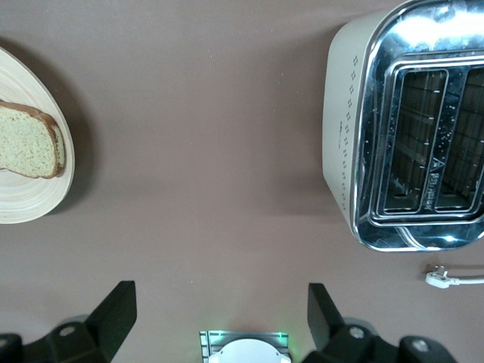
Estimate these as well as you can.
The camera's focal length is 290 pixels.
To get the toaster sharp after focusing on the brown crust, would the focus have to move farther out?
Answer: no
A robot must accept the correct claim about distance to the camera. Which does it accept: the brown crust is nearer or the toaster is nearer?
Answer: the toaster is nearer
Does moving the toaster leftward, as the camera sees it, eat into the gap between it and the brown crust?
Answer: yes
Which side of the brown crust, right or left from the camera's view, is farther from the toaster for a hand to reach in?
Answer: left
